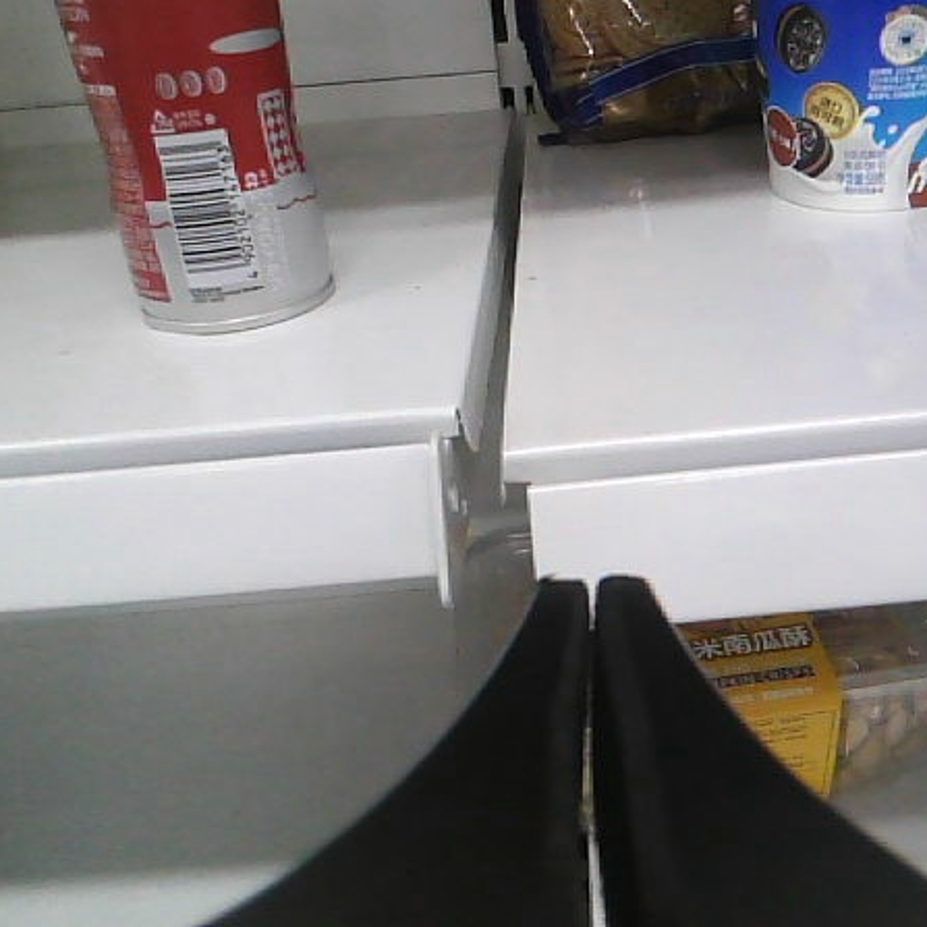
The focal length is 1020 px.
The blue snack cup: how far in front of the fingers, along the direction the hand points (cm)? -> 20.5 cm ahead.
From the tips of the fingers, how far is it to the biscuit bag (cm)? -> It measures 34.3 cm.
Up or down, going by the wrist camera, to point the end effector at the blue snack cup? -> Up, in the camera frame.
How should I move, left or right, to get my gripper in line with the blue snack cup? -> The blue snack cup? right.
